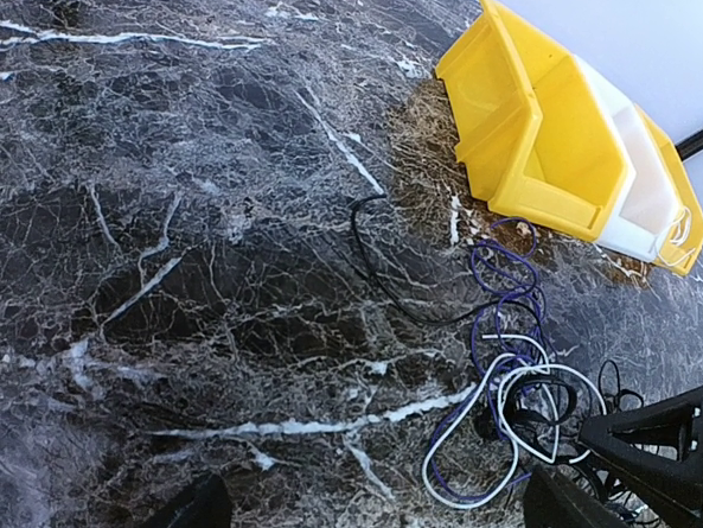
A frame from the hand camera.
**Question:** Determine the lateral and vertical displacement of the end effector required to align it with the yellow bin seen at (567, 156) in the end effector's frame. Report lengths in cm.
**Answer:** The sideways and vertical offset from the gripper's axis to the yellow bin seen at (567, 156) is 16.5 cm to the right and 6.1 cm up.

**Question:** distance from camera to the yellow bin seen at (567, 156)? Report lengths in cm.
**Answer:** The yellow bin seen at (567, 156) has a depth from the camera of 30.9 cm.

